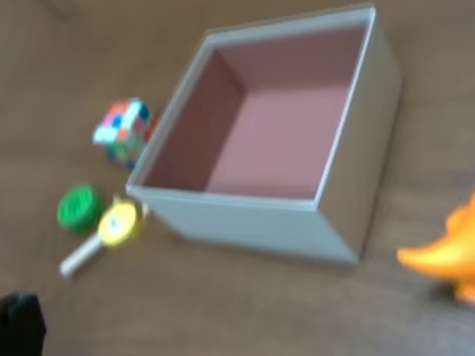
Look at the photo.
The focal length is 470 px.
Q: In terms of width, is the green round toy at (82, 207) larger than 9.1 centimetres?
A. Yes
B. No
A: B
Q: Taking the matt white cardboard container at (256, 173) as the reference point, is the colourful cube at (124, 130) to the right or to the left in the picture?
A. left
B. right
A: A
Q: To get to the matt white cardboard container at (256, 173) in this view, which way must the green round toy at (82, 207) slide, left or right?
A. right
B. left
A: A
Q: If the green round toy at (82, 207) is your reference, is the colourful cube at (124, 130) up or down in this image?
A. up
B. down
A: A
